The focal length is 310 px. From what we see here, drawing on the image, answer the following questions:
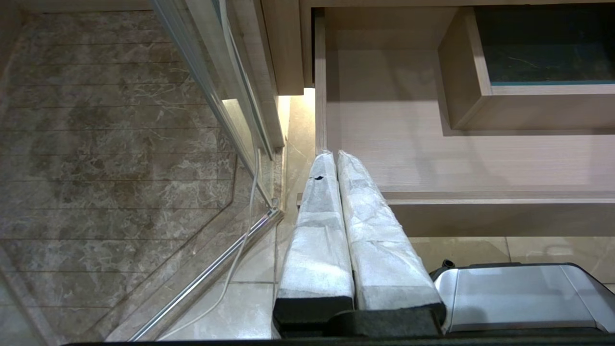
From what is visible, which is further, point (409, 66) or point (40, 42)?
point (40, 42)

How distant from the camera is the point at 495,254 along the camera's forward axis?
0.758 m

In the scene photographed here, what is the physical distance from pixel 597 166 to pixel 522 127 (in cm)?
14.4

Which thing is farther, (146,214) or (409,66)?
(146,214)

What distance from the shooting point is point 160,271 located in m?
0.703

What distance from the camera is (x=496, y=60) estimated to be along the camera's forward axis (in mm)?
522

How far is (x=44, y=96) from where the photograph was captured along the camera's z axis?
2.927 feet

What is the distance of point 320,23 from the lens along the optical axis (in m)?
0.522

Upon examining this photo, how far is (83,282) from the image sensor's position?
0.703 meters

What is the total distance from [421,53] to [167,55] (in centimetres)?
71.6

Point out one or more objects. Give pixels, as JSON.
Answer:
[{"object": "drawer", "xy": [480, 196]}]

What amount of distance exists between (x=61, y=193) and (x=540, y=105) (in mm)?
1036

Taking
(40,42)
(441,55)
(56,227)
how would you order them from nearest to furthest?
(441,55) < (56,227) < (40,42)

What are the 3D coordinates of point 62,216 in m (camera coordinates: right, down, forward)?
(-0.577, 0.088, 0.758)

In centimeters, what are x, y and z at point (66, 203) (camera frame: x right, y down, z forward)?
(-57.8, 5.6, 77.0)

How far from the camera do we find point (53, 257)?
0.726 meters

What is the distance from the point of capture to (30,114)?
34.30 inches

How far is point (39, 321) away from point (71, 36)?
0.809 metres
